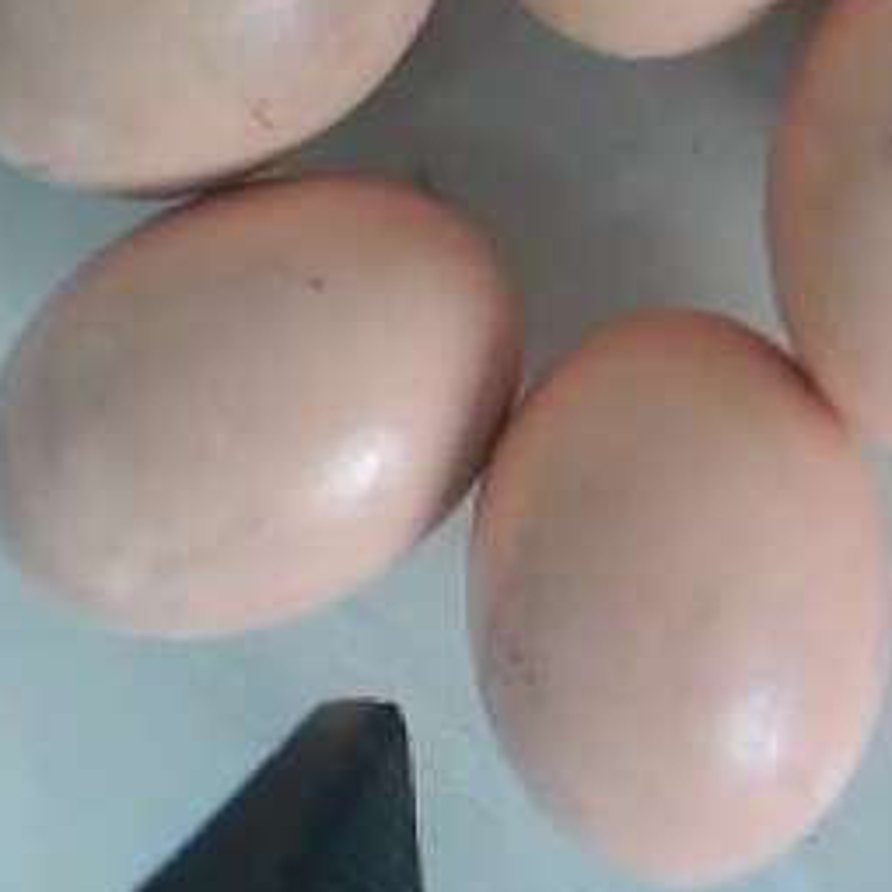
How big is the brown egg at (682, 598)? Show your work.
Physical size ≈ 5.5 cm
Edges: (682, 316), (682, 883)
Size in pixels = 883 - 316 = 567 px
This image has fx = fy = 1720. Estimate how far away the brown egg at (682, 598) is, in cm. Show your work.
Depth = focal length · physical size / size in pixels = 1720 · 5.5 / 567 = 16.7 cm
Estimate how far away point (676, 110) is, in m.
0.192
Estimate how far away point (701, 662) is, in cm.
16.0
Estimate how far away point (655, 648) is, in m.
0.161
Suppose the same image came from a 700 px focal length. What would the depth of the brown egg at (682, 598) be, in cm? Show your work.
Depth = focal length · physical size / size in pixels = 700 · 5.5 / 567 = 6.8 cm
